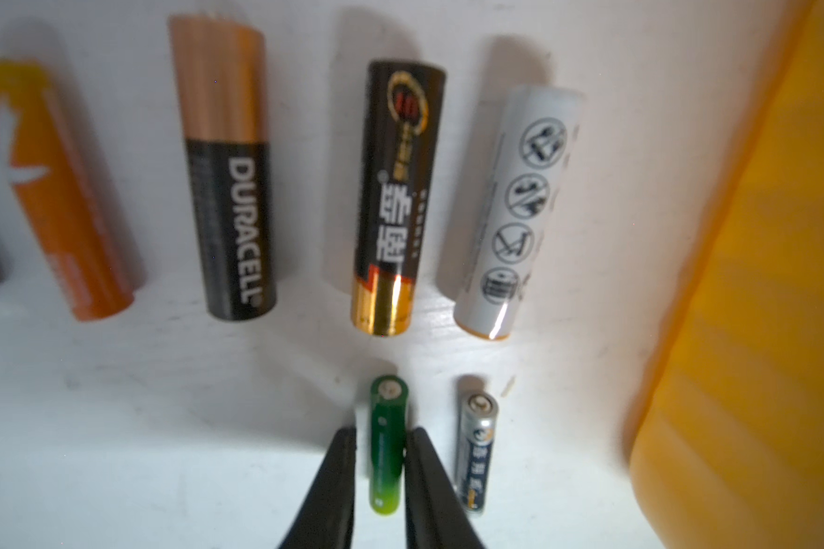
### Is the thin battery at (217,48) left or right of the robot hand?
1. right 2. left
2

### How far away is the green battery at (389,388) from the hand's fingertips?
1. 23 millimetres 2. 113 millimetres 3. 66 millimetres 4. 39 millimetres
1

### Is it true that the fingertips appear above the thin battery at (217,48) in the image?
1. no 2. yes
1

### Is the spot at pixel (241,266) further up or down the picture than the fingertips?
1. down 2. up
2

